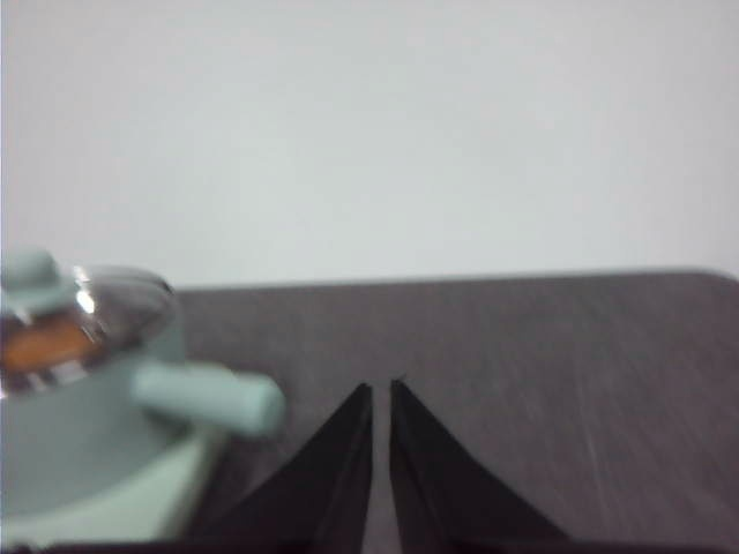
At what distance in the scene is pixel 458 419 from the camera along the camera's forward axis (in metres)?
0.44

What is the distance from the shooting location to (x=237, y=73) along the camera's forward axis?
2.144ft

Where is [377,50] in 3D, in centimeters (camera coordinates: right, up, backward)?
(-0.2, 27.4, -63.4)

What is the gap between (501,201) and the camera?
27.33 inches

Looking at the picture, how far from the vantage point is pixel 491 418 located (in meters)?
0.44

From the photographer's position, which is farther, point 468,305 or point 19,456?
point 468,305

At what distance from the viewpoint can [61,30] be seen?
0.65 m

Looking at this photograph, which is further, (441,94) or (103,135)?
(103,135)

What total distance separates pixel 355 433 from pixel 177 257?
0.72 meters

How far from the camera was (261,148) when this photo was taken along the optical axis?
68.7 cm

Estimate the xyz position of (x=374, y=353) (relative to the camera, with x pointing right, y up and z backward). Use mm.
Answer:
(-4, -83, -550)

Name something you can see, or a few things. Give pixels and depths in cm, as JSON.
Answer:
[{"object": "small steamer", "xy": [81, 439], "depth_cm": 28.4}]

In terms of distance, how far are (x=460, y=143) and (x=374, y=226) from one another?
157mm

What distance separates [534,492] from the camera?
14.25 inches

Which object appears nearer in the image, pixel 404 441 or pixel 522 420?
pixel 404 441

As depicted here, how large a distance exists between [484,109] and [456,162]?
72 millimetres

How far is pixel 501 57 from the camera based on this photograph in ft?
2.06

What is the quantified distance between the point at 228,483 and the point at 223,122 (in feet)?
1.53
